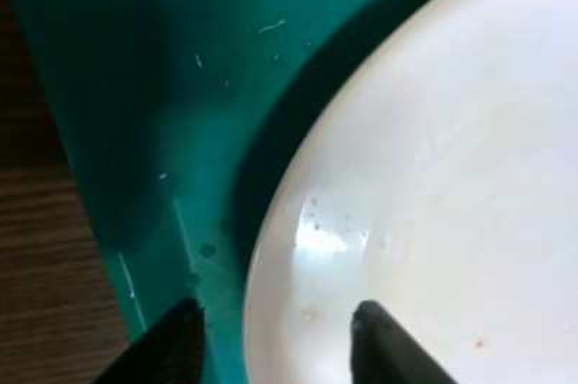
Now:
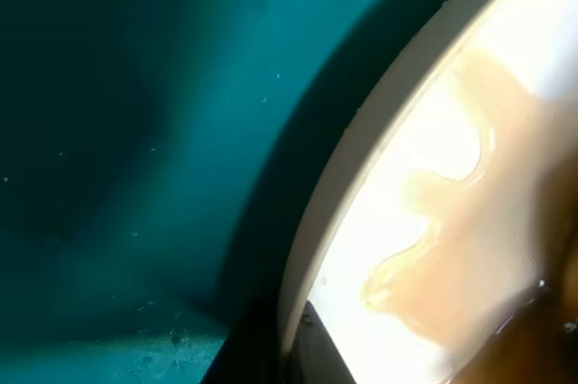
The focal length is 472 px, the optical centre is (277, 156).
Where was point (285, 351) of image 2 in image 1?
on the gripper
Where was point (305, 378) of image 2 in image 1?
on the gripper
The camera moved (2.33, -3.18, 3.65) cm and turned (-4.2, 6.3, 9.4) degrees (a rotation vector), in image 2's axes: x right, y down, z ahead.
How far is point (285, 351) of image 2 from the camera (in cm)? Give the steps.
Same point in image 1: it moves with the camera, so can't triangulate
Depth by eye ≈ 7.7 cm
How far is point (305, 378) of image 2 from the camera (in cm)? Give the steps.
Same point in image 1: it moves with the camera, so can't triangulate
Depth by eye ≈ 6.3 cm
